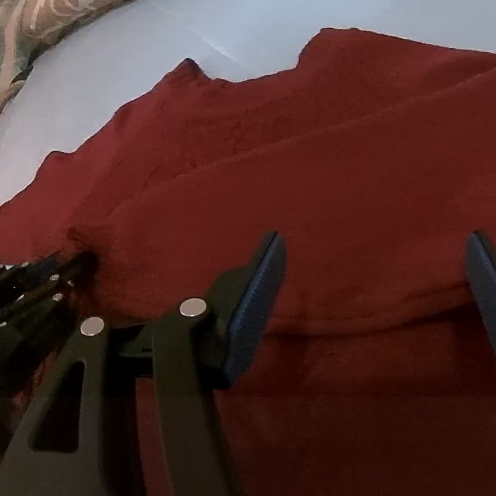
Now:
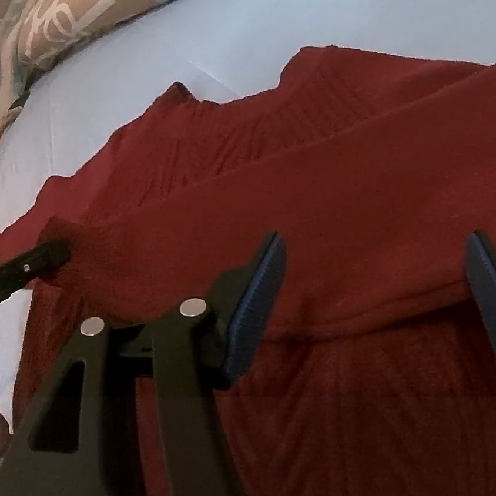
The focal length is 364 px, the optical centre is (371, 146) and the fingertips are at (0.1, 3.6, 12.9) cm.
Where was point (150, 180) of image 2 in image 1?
[157, 160]
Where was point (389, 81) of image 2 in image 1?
[414, 68]
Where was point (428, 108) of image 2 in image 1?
[458, 97]
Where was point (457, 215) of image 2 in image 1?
[481, 210]
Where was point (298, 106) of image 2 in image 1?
[318, 88]
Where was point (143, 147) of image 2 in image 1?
[151, 125]
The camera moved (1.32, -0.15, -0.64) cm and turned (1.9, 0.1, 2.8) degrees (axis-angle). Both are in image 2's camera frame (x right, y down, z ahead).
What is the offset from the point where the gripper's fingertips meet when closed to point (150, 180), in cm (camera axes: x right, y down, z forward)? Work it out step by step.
Same point in image 1: (157, 160)
Lens distortion: too large to triangulate
Depth by eye ≈ 25.6 cm
Right of the camera ≈ -18.0 cm
Down from the camera ≈ 2.7 cm
From the fingertips = (right, down, depth) - fingertips = (-18.0, 2.7, 25.6) - (0.1, 3.6, 12.9) = (-18.1, -0.9, 12.7) cm
Between the fingers? no
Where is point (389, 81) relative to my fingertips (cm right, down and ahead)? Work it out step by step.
Same point in image 1: (414, 68)
Lens distortion: small
Without the rotation = (414, 68) rotated by (-1.9, -0.1, -2.8) degrees = (410, 79)
Parallax in x = 410 - 389 = 21 px
Pixels from centre = 410 - 371 = 39 px
Depth = (focal length * move right - pixels from centre * move ahead) / parallax = (364 * 1.32 - 39 * (-0.64)) / 21 = (480.48 - (-24.96)) / 21 = 505.44 / 21 = 24.1 cm
Right of the camera = (x - centre x) * depth / focal length = (389 - 371) * 24.1 / 364 = 1.2 cm
Down from the camera = (y - centre y) * depth / focal length = (81 - 146) * 24.1 / 364 = -4.3 cm
From the fingertips = (right, down, depth) - fingertips = (1.2, -4.3, 24.1) - (0.1, 3.6, 12.9) = (1.1, -7.9, 11.2) cm
Between the fingers? no
